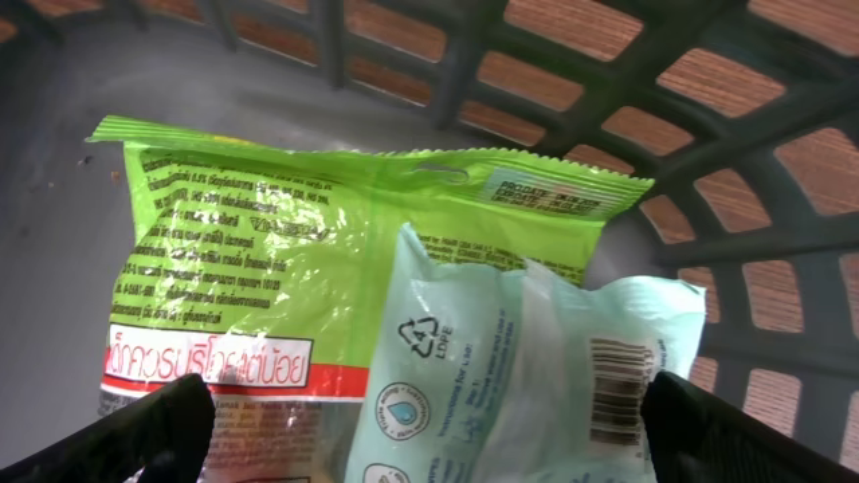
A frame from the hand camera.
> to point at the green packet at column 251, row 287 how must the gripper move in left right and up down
0.040 m left / 0.019 m up
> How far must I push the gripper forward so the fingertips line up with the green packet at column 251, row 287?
0.015 m
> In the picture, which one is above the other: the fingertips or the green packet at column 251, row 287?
the green packet at column 251, row 287
